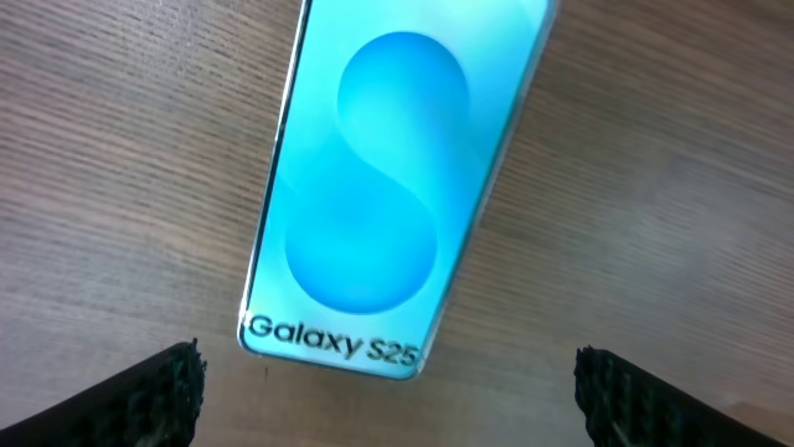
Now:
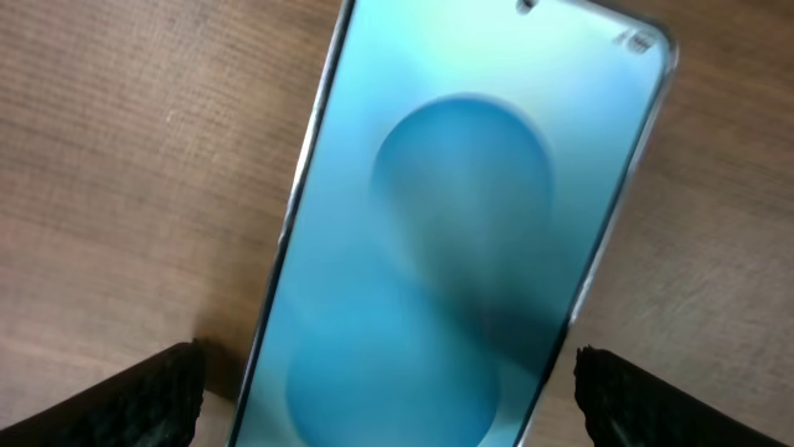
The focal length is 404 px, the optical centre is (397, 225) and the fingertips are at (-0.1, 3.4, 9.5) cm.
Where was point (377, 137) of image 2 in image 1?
[341, 63]
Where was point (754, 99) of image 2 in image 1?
[626, 37]
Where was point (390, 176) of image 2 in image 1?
[353, 90]
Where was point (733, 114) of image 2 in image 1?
[610, 49]
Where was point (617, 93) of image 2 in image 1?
[513, 31]
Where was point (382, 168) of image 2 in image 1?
[347, 83]
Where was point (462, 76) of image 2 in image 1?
[399, 19]
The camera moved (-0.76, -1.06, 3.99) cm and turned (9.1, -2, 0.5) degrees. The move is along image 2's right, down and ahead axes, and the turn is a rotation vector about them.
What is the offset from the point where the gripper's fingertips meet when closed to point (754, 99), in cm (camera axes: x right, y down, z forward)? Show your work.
Match in image 1: (626, 37)
Lens distortion: small
Corrected for the turn = (626, 37) rotated by (-9.1, 2, -0.5) degrees = (629, 105)
Disparity in x = 629 - 754 = -125 px
Pixels from centre = 629 - 397 = 232 px
Depth = (focal length × move right - pixels from centre × move ahead) / disparity = (404 × (-0.76) - 232 × 3.99) / (-125) = (-307.04 - 925.68) / (-125) = -1232.72 / (-125) = 9.9 cm
Right of the camera = (x - centre x) × depth / focal length = (754 - 397) × 9.9 / 404 = 8.7 cm
Down from the camera = (y - centre y) × depth / focal length = (99 - 225) × 9.9 / 404 = -3.1 cm
Offset = (right, down, depth) - fingertips = (8.7, -3.1, 9.9) - (-0.1, 3.4, 9.5) = (8.8, -6.5, 0.4) cm
Between the fingers? no
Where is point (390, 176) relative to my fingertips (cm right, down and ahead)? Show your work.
Match in image 1: (353, 90)
Lens distortion: small
Corrected for the turn = (353, 90) rotated by (-9.1, 2, -0.5) degrees = (368, 159)
Disparity in x = 368 - 390 = -22 px
Pixels from centre = 368 - 397 = -29 px
Depth = (focal length × move right - pixels from centre × move ahead) / disparity = (404 × (-0.76) - (-29) × 3.99) / (-22) = (-307.04 - (-115.71)) / (-22) = -191.33 / (-22) = 8.7 cm
Right of the camera = (x - centre x) × depth / focal length = (390 - 397) × 8.7 / 404 = -0.2 cm
Down from the camera = (y - centre y) × depth / focal length = (176 - 225) × 8.7 / 404 = -1.1 cm
Offset = (right, down, depth) - fingertips = (-0.2, -1.1, 8.7) - (-0.1, 3.4, 9.5) = (-0.1, -4.5, -0.8) cm
Between the fingers? no
